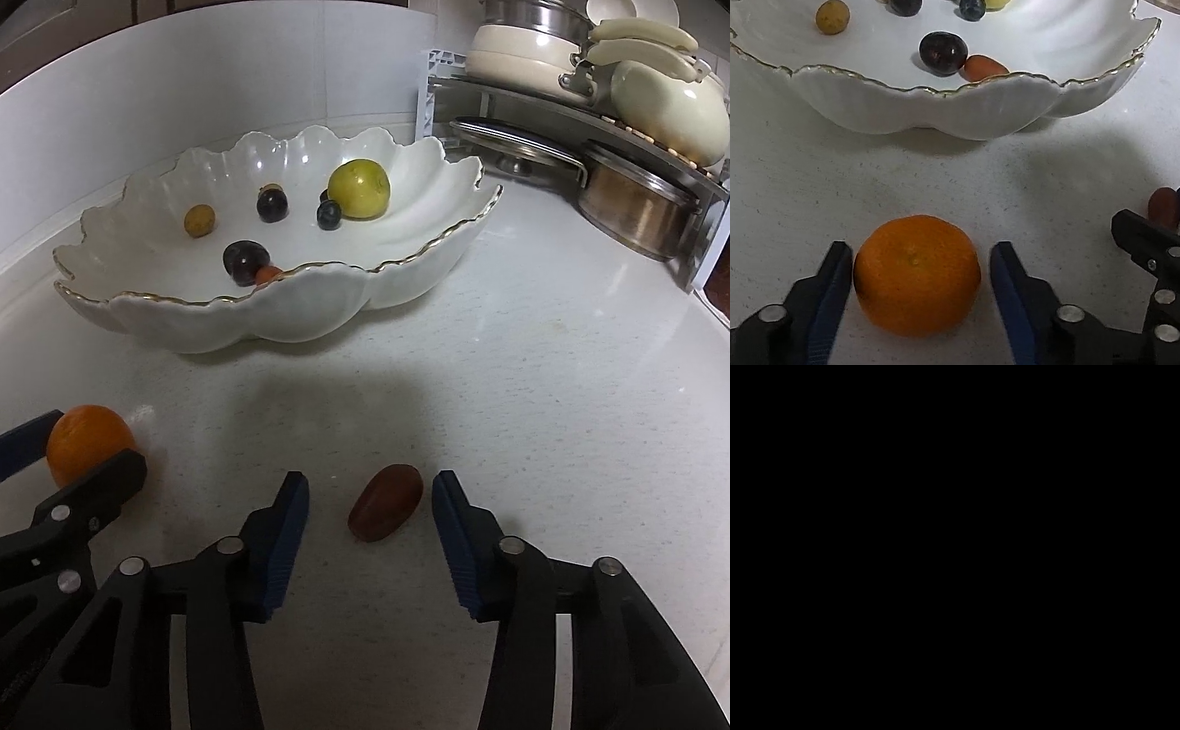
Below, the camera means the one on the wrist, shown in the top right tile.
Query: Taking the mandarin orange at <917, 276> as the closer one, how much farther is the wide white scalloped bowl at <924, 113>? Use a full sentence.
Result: The depth gap between the mandarin orange at <917, 276> and the farther wide white scalloped bowl at <924, 113> is 2.3 cm.
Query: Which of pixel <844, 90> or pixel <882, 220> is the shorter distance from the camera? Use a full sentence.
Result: Between pixel <844, 90> and pixel <882, 220>, the lens is nearest to pixel <844, 90>.
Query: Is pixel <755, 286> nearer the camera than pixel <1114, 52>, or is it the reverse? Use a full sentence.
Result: Between pixel <1114, 52> and pixel <755, 286>, the nearer to the camera turns out to be pixel <755, 286>.
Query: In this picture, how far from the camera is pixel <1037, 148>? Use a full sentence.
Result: Judging by eye, pixel <1037, 148> is 18.5 cm from the camera.
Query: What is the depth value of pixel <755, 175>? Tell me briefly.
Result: The distance between the lens and pixel <755, 175> is 15.9 cm.
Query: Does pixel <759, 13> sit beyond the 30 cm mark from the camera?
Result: No.
